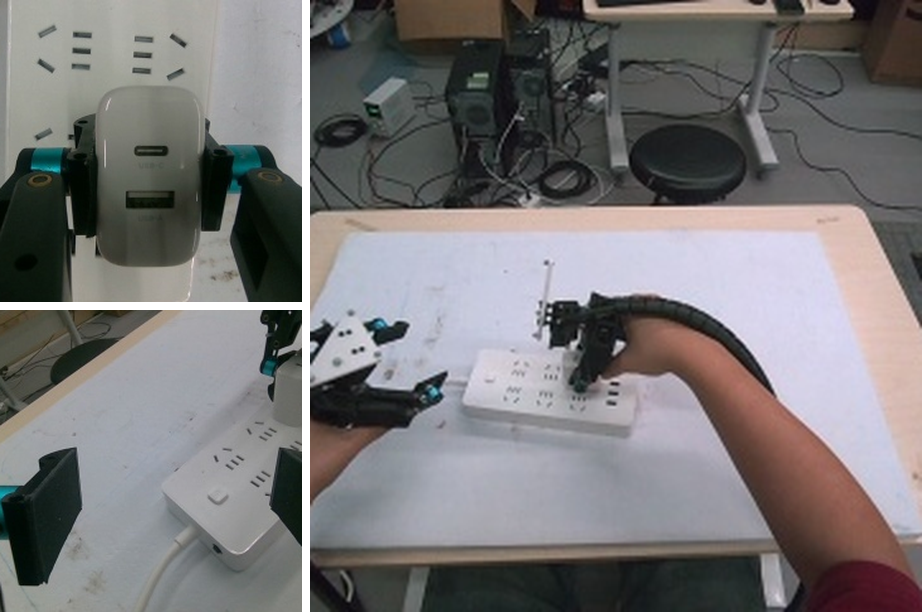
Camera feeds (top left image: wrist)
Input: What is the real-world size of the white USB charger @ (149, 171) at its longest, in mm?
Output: 44 mm
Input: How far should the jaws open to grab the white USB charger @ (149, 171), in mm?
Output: 24 mm
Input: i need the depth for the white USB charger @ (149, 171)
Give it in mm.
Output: 65 mm
